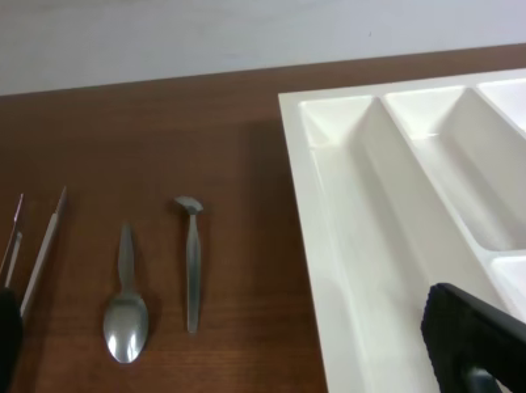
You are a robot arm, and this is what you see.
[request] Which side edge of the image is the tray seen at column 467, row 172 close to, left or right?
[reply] right
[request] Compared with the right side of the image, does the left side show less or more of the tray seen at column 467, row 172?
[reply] less
